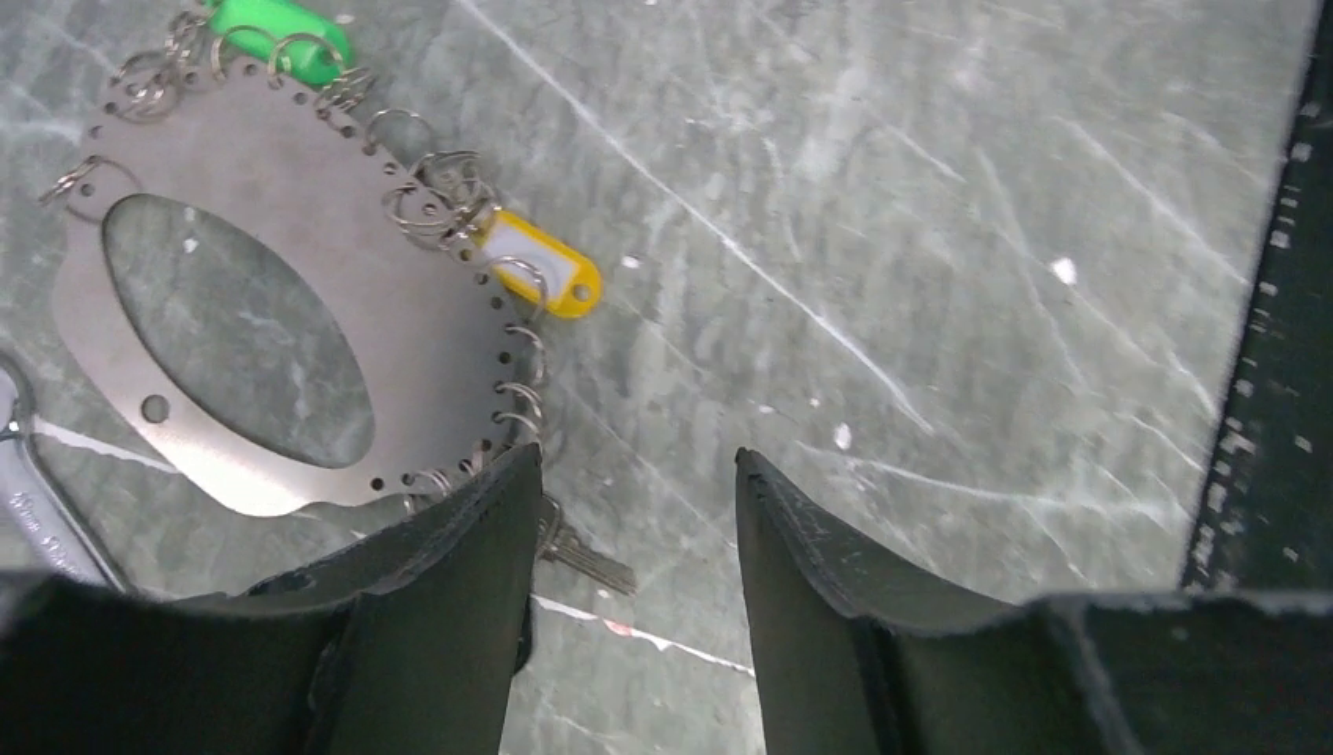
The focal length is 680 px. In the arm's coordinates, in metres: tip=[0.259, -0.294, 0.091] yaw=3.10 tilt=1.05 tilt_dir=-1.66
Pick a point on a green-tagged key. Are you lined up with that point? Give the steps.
Green-tagged key: at (302, 63)
Going straight down, the gripper lands at: (628, 470)
Error right in the picture: about -0.115 m
Error up in the picture: about 0.134 m
Picture right, in the arm's axes = (cos(yaw), sin(yaw)) = (cos(3.10), sin(3.10)) = (-0.999, 0.042)
Picture up, in the arm's axes = (-sin(yaw), cos(yaw)) = (-0.042, -0.999)
Move = error right * picture right + error up * picture up = -0.115 * (-0.999, 0.042) + 0.134 * (-0.042, -0.999) = (0.109, -0.139) m
Target = tip + move = (0.259, -0.294) + (0.109, -0.139) = (0.368, -0.433) m
Distance to move = sqrt(0.109^2 + (-0.139)^2) = 0.177 m
Lined up (within 0.02 m)? 0.177 >= 0.02, so no
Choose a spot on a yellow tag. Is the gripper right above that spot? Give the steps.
Yellow tag: at (516, 239)
Going straight down, the gripper lands at: (628, 470)
Error right in the picture: about -0.040 m
Error up in the picture: about 0.075 m
Picture right, in the arm's axes = (cos(yaw), sin(yaw)) = (cos(3.10), sin(3.10)) = (-0.999, 0.042)
Picture up, in the arm's axes = (-sin(yaw), cos(yaw)) = (-0.042, -0.999)
Move = error right * picture right + error up * picture up = -0.040 * (-0.999, 0.042) + 0.075 * (-0.042, -0.999) = (0.037, -0.077) m
Target = tip + move = (0.259, -0.294) + (0.037, -0.077) = (0.296, -0.371) m
Distance to move = sqrt(0.037^2 + (-0.077)^2) = 0.085 m
Lined up (within 0.02 m)? 0.085 >= 0.02, so no
